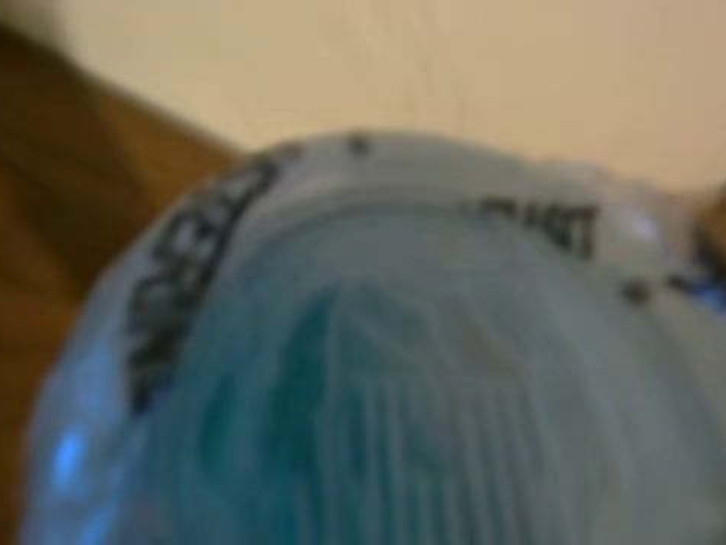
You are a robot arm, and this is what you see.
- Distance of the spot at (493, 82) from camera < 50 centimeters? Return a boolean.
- True
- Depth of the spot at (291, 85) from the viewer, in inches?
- 10 inches.
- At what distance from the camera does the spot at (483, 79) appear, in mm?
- 273 millimeters.
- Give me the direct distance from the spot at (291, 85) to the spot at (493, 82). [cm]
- 11 centimeters.
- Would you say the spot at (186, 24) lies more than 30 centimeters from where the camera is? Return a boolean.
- False
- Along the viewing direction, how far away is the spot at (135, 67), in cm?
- 22 centimeters.
